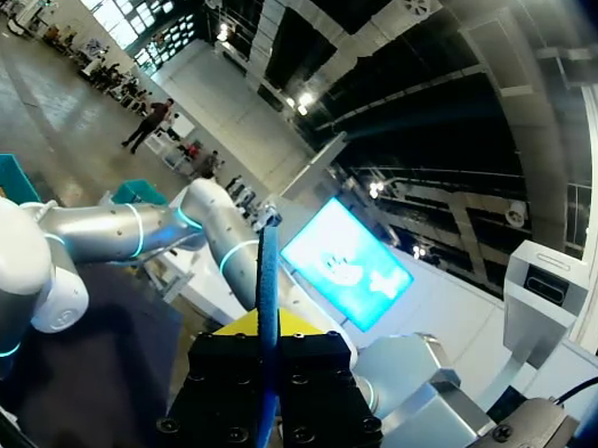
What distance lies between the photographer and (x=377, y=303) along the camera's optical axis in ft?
6.231

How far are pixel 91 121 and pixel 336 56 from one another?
609.3 cm

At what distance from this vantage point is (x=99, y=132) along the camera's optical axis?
3.605 metres

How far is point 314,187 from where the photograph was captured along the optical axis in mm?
8578

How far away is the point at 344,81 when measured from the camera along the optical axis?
597.2 cm

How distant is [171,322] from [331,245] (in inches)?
53.92

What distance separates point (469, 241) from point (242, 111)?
9.173 meters

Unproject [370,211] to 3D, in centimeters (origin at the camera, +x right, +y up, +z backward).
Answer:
(275.1, 46.6, -901.2)

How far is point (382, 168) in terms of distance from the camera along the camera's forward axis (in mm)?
7573

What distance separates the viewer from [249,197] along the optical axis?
20.388ft

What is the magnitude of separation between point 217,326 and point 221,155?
6.580m

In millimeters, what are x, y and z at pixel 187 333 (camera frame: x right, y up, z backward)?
(-1030, -1060, -1954)

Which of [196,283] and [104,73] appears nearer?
[196,283]

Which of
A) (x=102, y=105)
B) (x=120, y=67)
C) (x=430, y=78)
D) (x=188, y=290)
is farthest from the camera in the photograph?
(x=120, y=67)

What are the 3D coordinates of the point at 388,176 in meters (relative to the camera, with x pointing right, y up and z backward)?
(3.058, 1.586, -7.682)

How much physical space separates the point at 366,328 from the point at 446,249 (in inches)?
291.31

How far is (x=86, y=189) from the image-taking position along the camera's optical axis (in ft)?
6.879

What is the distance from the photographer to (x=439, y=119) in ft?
14.386

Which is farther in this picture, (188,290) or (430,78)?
(430,78)

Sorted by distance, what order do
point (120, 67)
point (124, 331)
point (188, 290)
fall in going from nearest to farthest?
point (124, 331), point (188, 290), point (120, 67)

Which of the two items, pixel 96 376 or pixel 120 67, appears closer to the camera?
pixel 96 376

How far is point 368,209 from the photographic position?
354.60 inches

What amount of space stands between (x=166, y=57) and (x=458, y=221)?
40.356 ft
